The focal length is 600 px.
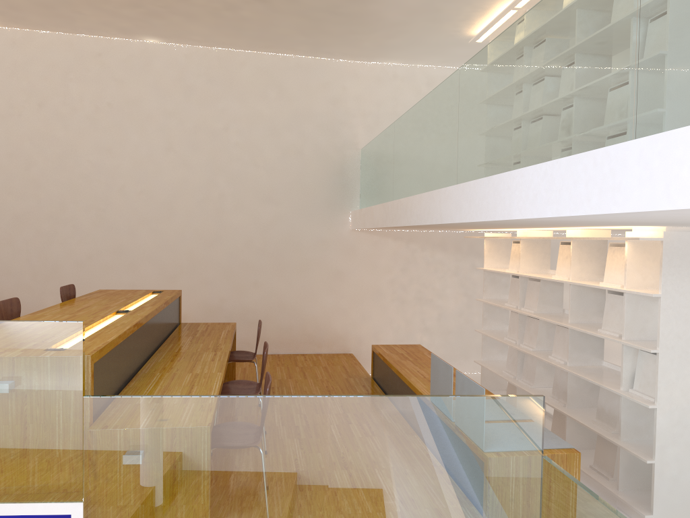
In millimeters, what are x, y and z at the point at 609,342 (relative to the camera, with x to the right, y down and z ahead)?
(3535, 1112, 7987)

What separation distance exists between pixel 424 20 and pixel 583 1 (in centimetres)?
384

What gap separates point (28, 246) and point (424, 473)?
5.94 meters

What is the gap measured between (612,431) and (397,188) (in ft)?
8.68

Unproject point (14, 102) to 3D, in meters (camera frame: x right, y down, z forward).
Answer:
(-3.76, -1.78, 6.81)

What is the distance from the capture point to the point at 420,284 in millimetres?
7578

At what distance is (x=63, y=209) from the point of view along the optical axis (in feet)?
22.7

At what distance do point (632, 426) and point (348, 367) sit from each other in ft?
10.9

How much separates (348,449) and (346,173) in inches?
202

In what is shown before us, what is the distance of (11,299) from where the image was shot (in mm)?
3993

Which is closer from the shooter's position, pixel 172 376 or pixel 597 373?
pixel 172 376

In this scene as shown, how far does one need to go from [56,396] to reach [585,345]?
3.71 m

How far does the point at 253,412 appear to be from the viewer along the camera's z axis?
2.57m

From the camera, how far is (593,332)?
412 cm

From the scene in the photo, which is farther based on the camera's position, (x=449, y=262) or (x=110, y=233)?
(x=449, y=262)

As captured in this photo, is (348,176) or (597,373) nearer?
(597,373)

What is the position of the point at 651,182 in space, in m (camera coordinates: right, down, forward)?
(0.90, -0.22, 1.75)

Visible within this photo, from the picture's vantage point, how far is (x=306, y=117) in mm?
7288

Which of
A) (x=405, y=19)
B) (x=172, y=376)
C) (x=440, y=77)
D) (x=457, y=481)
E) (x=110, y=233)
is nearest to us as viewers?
(x=457, y=481)

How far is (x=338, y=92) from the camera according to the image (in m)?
7.33

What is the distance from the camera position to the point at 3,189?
6.83 meters

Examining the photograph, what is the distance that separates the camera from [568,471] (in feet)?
10.4

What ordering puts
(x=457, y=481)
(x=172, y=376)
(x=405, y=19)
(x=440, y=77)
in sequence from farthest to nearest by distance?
(x=440, y=77) → (x=405, y=19) → (x=172, y=376) → (x=457, y=481)
